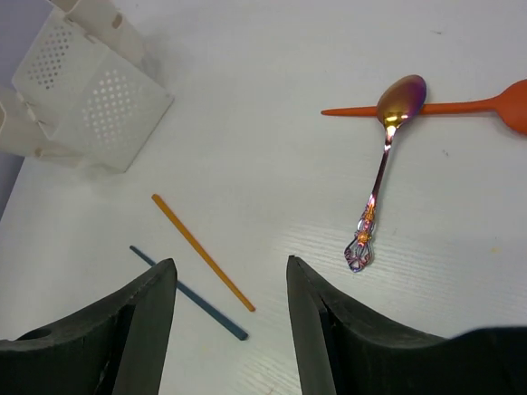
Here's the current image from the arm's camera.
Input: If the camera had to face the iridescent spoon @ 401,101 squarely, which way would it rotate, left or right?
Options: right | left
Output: right
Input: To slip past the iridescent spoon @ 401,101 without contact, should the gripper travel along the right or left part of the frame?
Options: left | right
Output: left
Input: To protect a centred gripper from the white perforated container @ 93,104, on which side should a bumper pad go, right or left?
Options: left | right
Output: left
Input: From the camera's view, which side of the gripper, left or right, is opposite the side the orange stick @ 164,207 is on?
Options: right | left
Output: right
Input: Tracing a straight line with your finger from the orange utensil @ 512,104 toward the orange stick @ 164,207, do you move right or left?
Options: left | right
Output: left
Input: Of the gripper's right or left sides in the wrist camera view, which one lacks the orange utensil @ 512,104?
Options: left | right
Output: left
